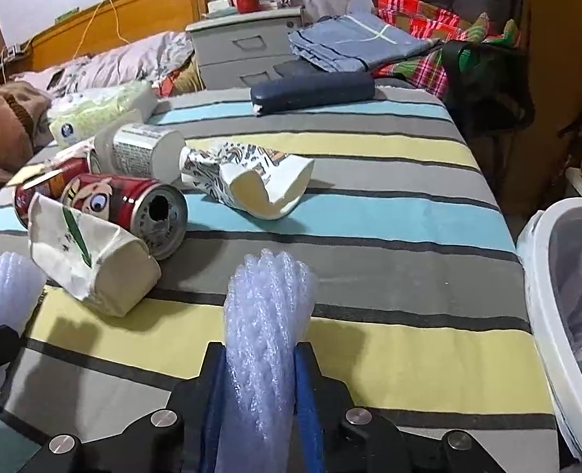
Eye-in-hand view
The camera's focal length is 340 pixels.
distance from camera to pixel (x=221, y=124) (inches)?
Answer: 13.9 in or so.
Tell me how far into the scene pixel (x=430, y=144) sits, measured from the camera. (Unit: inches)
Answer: Maybe 11.0 in.
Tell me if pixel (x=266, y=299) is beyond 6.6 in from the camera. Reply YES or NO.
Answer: NO
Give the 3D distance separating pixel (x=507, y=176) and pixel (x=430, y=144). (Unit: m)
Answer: Around 0.790 m.
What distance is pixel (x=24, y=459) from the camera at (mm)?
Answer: Close to 98 mm.
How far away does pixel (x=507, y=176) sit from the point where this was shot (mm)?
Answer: The camera is 855 mm from pixel (x=507, y=176).
